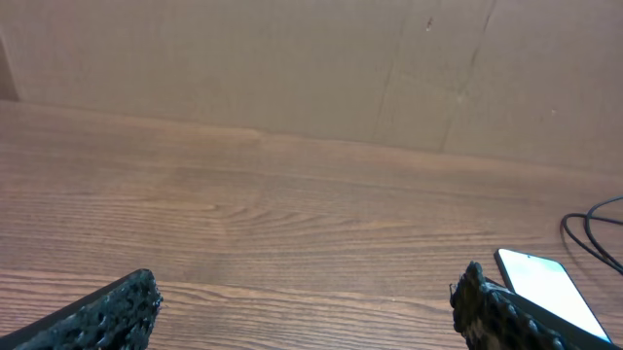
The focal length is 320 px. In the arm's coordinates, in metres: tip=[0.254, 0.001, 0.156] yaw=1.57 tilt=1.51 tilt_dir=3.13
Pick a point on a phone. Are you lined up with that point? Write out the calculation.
Phone: pixel (535, 276)
Going straight down, the gripper lands: below the picture
Gap right in the picture ≈ 0.278 m
Gap up in the picture ≈ 0.182 m
Picture right, in the arm's axes = (cos(yaw), sin(yaw)) = (cos(1.57), sin(1.57)) = (0.001, 1.000)
Picture up, in the arm's axes = (-sin(yaw), cos(yaw)) = (-1.000, 0.001)
Move = gap right × picture right + gap up × picture up = 0.278 × (0.001, 1.000) + 0.182 × (-1.000, 0.001) = (-0.182, 0.278) m
Goal = tip + move = (0.254, 0.001) + (-0.182, 0.278) = (0.072, 0.279) m
Distance to move = √((-0.182)² + 0.278²) = 0.332 m
Lined up (within 0.02 m)? 0.332 ≥ 0.02, so no
